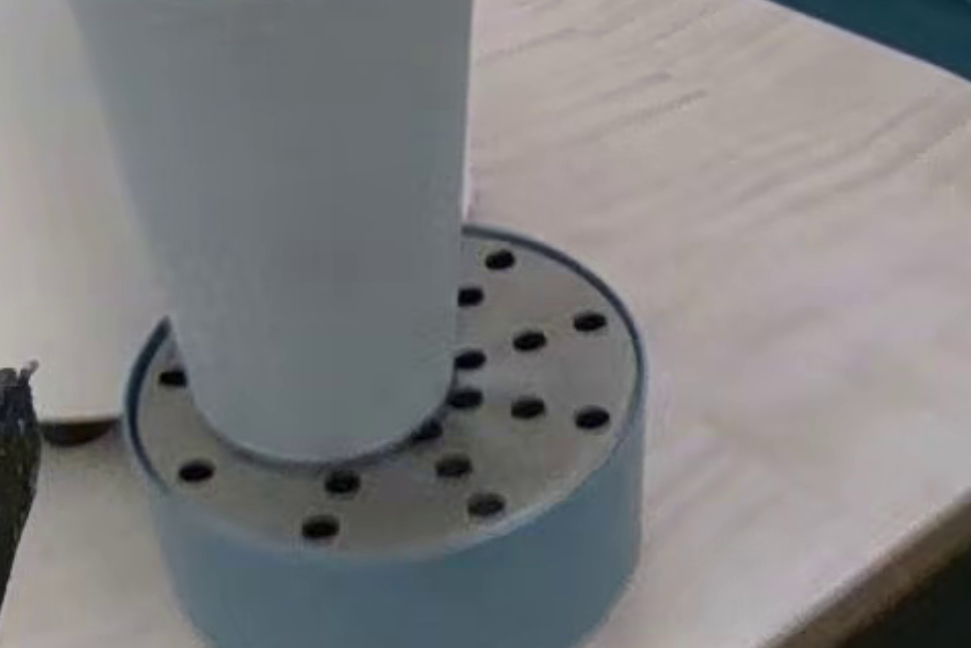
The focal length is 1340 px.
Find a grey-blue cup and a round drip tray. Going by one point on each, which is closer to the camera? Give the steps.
Grey-blue cup: at (303, 170), depth ≈ 23.7 cm
Round drip tray: at (413, 595), depth ≈ 27.5 cm
Depths: 23.7 < 27.5
Closer to the camera: grey-blue cup
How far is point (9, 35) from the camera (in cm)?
28.6
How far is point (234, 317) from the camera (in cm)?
26.5
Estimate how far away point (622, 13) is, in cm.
53.9
